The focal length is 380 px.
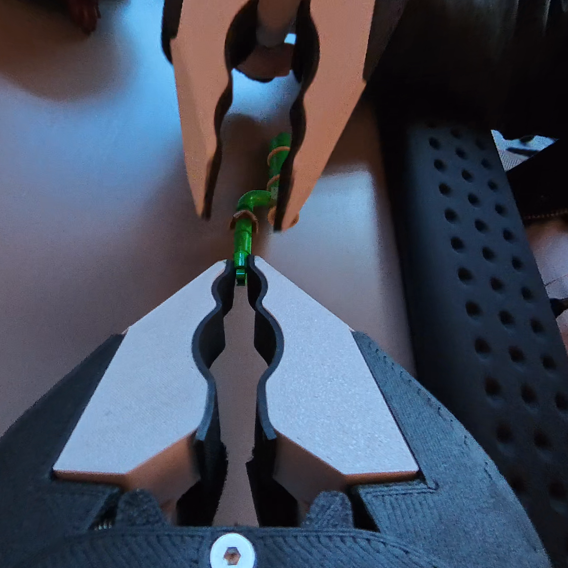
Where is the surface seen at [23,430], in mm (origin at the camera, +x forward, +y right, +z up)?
(66, -50, -28)

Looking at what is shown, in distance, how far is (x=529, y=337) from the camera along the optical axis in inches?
8.82

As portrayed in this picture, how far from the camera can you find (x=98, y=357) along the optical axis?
3.29 inches

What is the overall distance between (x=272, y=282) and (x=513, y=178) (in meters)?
0.350

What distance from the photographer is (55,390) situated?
2.91 inches

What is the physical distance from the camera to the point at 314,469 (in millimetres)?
66

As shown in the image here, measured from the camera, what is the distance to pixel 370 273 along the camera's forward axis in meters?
0.228

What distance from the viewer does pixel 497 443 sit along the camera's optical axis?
18.1cm

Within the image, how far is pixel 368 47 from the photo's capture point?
15.0cm

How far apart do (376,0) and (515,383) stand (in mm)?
184

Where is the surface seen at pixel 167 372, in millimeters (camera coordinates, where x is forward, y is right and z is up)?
(81, -27, -20)

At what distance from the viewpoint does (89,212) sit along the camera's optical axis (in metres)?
0.171

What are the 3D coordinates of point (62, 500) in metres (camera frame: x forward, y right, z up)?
(0.056, -0.036, -0.035)

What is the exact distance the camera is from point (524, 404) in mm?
200

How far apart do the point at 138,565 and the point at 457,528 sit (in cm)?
4.7
